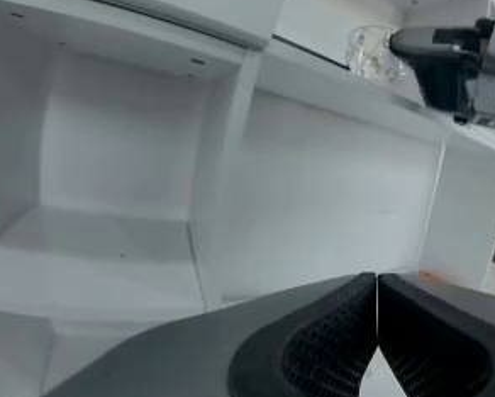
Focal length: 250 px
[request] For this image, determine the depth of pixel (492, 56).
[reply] approx. 146 mm
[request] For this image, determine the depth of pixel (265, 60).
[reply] approx. 230 mm
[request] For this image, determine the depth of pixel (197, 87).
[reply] approx. 417 mm
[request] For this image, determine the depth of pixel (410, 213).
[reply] approx. 659 mm
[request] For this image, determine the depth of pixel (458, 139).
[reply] approx. 401 mm
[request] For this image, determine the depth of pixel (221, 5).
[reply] approx. 173 mm
